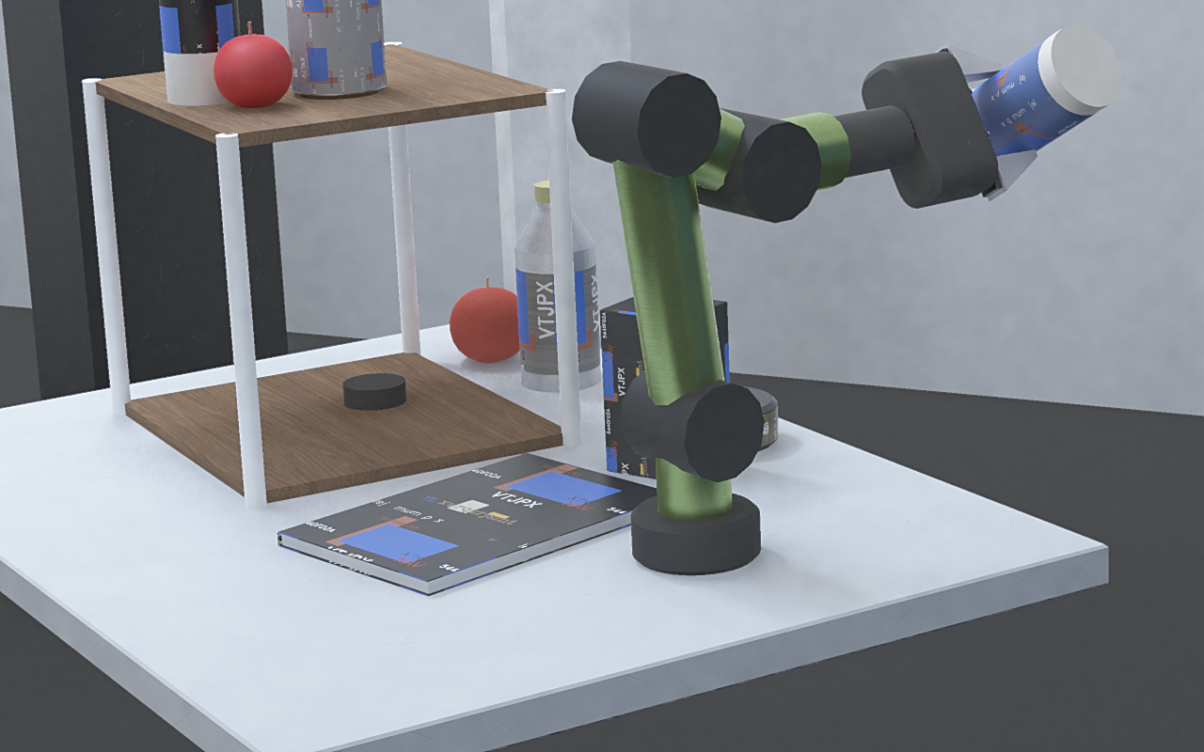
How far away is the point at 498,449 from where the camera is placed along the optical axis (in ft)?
7.463

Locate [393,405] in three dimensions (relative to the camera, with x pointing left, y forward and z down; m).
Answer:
(0.171, 2.391, 0.024)

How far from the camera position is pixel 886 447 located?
4894 millimetres

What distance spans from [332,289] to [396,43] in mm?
3284

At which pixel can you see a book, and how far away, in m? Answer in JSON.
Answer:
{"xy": [471, 524], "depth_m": 2.086}

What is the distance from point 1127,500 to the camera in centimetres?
456.9

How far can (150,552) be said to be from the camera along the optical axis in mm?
2092

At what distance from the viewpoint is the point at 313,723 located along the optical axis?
1.765 meters

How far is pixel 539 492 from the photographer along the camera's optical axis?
2.151 meters

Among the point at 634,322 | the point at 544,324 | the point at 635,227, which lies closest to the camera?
the point at 635,227

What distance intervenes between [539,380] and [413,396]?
0.110 m

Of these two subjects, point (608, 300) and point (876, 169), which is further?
point (608, 300)

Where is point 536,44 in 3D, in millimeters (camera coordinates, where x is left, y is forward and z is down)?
(85, 3777, -431)

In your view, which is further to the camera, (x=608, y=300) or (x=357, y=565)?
(x=608, y=300)

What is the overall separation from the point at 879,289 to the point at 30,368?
1.671 meters

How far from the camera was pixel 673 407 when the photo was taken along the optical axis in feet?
6.470

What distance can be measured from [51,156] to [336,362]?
1.718 m

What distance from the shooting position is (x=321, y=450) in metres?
2.282
